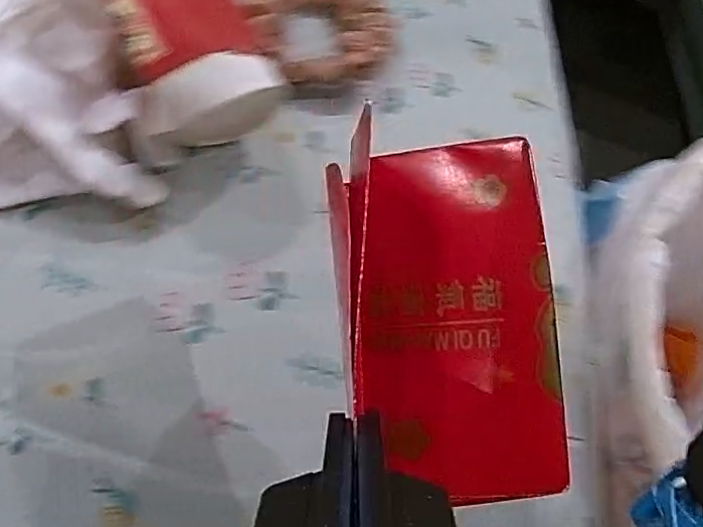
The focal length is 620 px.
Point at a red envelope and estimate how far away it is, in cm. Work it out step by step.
Position in the image: (440, 248)
Edges: (430, 149), (466, 503)
Size in the image = sqrt((466 - 430)^2 + (503 - 149)^2) = 356 px
Actual size ≈ 8.7 cm
Depth = focal length * actual size / size in the image = 620 * 8.7 / 356 = 15.2 cm
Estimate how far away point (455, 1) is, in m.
0.316
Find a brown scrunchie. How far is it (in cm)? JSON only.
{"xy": [355, 12], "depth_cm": 27.2}
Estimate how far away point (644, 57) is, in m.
1.057
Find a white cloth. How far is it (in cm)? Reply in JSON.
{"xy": [9, 31], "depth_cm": 19.4}
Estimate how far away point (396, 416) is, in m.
0.146
